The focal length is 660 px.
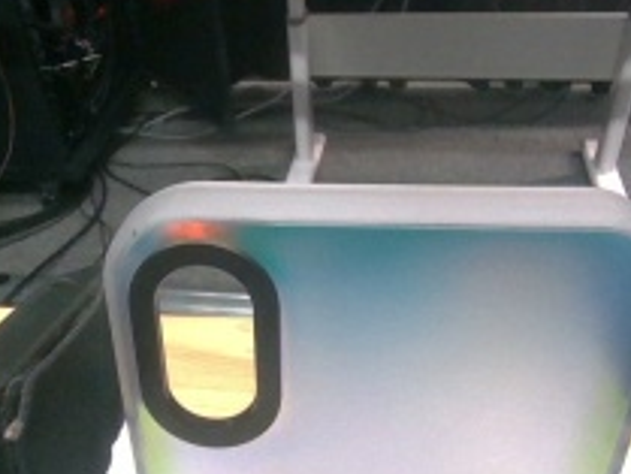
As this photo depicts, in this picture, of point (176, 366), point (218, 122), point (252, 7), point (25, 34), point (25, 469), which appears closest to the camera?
point (25, 469)

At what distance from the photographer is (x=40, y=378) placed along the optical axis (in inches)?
2.67

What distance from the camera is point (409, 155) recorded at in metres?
1.792

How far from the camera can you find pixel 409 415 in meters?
0.079

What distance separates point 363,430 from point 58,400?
0.036 m

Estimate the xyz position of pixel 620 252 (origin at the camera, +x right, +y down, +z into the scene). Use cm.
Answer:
(3.2, 0.2, 7.0)

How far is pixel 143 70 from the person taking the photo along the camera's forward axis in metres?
2.035

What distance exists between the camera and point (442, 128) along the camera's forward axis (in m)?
1.901

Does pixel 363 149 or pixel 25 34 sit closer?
pixel 25 34

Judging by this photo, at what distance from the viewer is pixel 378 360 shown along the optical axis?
0.247 feet

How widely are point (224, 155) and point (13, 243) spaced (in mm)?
595

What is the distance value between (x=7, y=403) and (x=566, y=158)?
183.2cm

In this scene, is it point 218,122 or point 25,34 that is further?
point 218,122

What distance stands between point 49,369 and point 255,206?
0.093ft

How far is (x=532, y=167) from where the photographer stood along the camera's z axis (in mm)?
1718

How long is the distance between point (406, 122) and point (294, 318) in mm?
1907

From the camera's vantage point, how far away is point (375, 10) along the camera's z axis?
5.529 feet

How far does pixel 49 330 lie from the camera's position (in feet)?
0.242

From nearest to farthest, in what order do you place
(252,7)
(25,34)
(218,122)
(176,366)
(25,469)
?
1. (25,469)
2. (176,366)
3. (25,34)
4. (218,122)
5. (252,7)

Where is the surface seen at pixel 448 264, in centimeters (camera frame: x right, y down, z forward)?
(1.4, 0.3, 7.0)

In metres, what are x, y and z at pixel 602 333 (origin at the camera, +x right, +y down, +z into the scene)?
(0.033, 0.011, 0.074)

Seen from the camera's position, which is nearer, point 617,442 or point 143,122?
point 617,442

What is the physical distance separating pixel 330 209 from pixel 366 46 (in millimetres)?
1569
